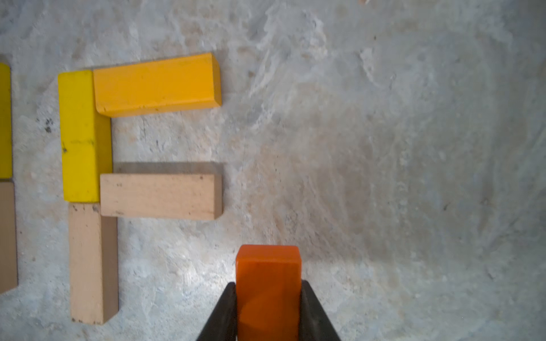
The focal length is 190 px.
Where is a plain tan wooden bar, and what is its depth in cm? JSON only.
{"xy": [135, 195], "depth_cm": 14.1}
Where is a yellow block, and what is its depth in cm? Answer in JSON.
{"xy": [175, 84], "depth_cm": 13.3}
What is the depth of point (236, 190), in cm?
14.7
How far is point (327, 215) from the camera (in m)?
0.140
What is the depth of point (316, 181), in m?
0.140
